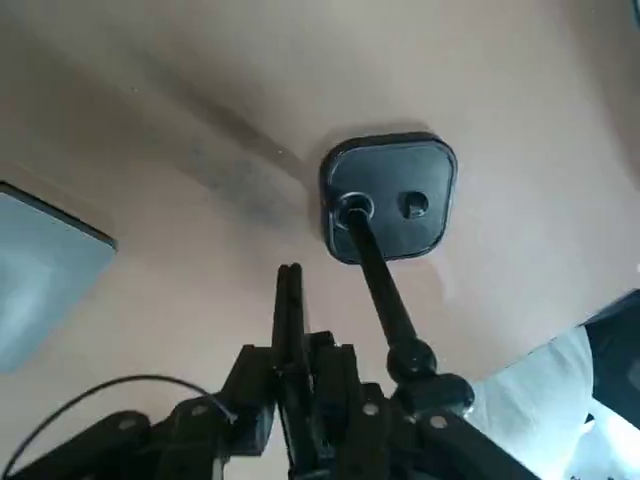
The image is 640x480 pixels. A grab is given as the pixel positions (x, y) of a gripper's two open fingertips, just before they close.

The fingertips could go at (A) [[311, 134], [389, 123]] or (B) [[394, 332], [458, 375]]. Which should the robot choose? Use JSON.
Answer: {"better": "B", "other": "misses"}

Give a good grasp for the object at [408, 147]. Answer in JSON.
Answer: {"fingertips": [[369, 374], [470, 355]]}

